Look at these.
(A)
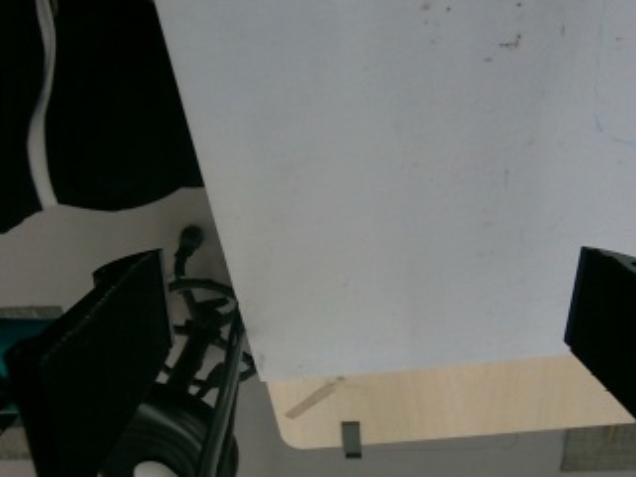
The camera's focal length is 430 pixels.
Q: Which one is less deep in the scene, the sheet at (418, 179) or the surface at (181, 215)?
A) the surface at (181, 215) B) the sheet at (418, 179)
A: B) the sheet at (418, 179)
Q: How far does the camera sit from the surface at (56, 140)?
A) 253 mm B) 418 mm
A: B) 418 mm
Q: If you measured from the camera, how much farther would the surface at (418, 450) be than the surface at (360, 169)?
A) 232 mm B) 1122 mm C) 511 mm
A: B) 1122 mm
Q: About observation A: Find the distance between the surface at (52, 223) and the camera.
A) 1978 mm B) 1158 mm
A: B) 1158 mm
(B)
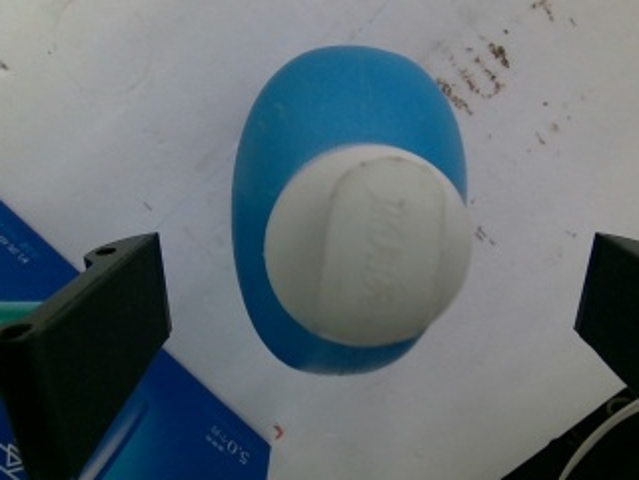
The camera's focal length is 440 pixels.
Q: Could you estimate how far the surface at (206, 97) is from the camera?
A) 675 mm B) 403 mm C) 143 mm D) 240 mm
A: D) 240 mm
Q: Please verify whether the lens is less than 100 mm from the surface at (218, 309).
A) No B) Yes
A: A) No
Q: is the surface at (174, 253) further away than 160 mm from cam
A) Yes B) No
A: A) Yes
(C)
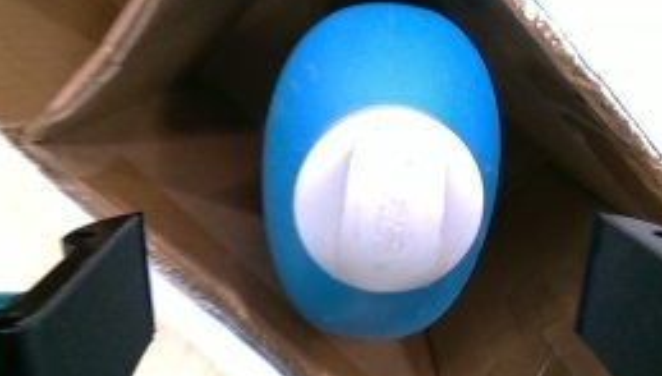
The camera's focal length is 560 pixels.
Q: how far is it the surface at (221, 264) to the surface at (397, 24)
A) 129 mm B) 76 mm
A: B) 76 mm
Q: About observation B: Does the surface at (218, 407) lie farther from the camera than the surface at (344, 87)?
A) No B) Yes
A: B) Yes
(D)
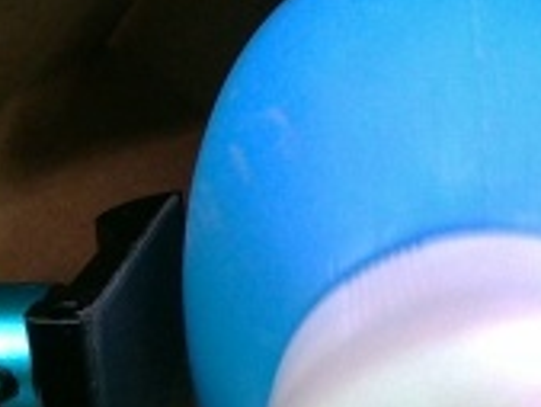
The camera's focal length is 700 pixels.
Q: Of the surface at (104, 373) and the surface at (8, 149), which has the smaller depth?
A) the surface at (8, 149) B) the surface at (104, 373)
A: B) the surface at (104, 373)
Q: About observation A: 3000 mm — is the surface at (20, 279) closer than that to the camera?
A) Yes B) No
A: A) Yes
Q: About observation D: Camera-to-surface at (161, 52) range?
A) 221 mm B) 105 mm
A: A) 221 mm
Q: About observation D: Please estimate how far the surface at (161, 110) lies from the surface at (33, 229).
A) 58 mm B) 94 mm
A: B) 94 mm
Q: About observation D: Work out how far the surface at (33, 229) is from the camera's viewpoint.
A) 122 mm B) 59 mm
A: A) 122 mm
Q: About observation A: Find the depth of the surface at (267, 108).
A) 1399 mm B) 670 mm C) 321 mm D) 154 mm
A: C) 321 mm
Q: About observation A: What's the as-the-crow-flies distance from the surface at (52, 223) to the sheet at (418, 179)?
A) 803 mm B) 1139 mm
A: B) 1139 mm
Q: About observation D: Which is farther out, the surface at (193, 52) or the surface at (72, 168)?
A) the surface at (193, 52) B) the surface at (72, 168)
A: A) the surface at (193, 52)
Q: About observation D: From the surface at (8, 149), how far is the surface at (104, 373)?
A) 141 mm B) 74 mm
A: B) 74 mm
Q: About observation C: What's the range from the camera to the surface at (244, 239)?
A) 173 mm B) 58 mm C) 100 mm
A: A) 173 mm
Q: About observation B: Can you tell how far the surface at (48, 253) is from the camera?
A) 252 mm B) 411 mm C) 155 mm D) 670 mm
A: A) 252 mm
